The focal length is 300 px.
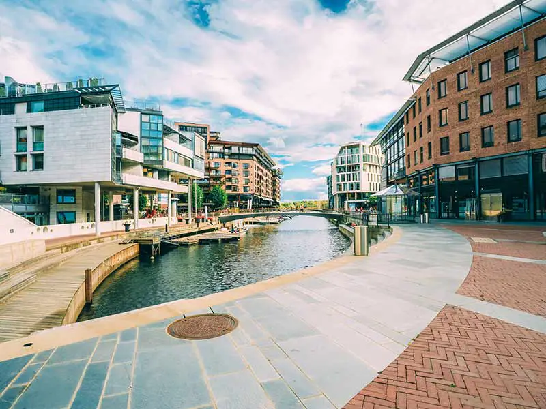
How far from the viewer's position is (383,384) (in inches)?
141

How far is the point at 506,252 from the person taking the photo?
12898mm

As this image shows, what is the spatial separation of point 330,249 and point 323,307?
29881mm

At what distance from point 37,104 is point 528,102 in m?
48.7

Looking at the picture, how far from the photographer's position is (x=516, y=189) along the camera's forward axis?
30.3 meters

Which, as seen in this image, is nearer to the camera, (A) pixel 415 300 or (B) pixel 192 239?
(A) pixel 415 300

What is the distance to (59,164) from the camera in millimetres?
30359

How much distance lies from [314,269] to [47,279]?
42.3ft

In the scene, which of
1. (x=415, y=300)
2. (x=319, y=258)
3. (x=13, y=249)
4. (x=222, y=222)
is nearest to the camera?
(x=415, y=300)

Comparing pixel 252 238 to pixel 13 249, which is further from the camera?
pixel 252 238

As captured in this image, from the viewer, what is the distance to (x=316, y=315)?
5.86 metres

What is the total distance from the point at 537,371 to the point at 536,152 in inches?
1220

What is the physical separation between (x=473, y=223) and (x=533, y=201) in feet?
16.4

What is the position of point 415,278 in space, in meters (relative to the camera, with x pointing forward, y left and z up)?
(8.77, -4.21, -2.18)

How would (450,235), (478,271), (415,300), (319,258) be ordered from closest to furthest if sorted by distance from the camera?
(415,300) → (478,271) → (450,235) → (319,258)

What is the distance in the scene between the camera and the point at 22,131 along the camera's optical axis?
31.8 m

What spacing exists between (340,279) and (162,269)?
64.9 ft

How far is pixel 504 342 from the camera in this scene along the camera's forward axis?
4617 mm

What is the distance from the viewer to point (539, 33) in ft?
84.5

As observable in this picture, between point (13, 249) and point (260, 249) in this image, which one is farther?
point (260, 249)

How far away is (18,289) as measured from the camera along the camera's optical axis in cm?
1214

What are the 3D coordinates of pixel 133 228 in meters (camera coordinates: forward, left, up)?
(37.88, 17.74, -2.99)

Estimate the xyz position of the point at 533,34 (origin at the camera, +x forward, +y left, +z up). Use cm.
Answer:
(2617, -2287, 1496)
